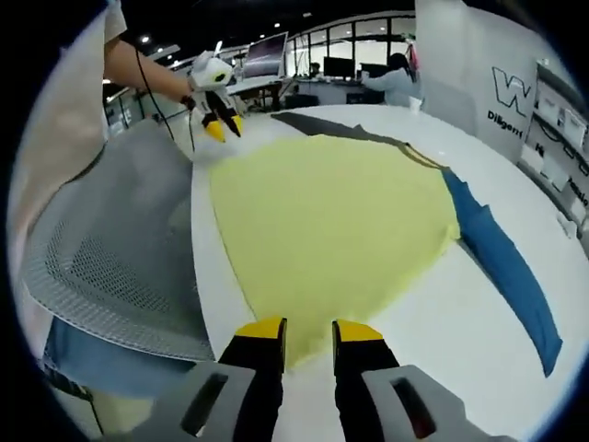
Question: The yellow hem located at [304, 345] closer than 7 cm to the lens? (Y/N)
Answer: N

